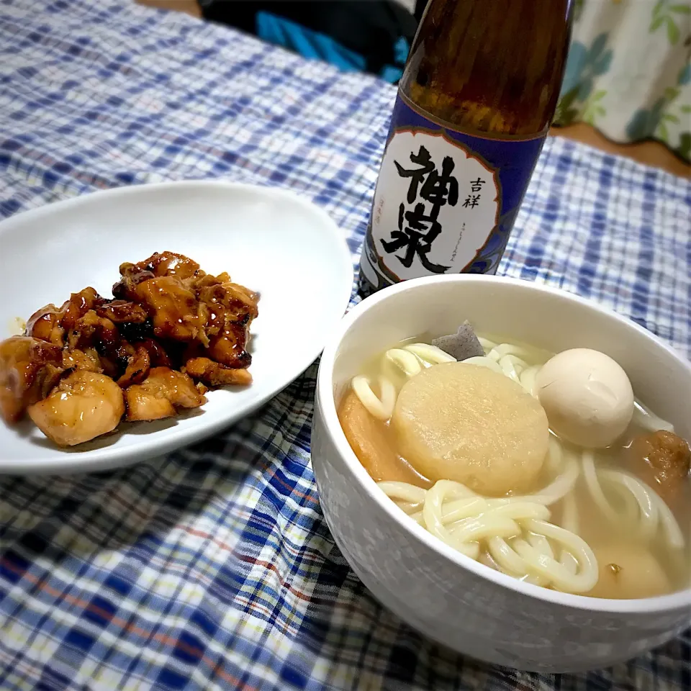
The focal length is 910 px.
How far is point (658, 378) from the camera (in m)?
0.361
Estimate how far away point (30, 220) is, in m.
0.420
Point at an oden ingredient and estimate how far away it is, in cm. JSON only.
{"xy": [471, 428], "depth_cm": 33.8}
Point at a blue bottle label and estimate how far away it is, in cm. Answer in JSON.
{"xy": [442, 200], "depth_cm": 41.3}
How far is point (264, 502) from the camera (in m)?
0.369
